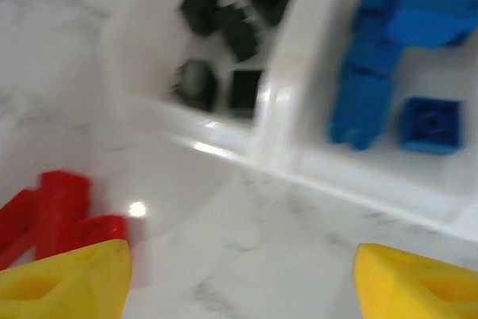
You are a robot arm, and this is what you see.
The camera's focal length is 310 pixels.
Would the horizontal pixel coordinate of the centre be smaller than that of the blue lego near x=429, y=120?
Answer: yes
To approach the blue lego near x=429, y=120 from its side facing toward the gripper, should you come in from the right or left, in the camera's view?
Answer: left
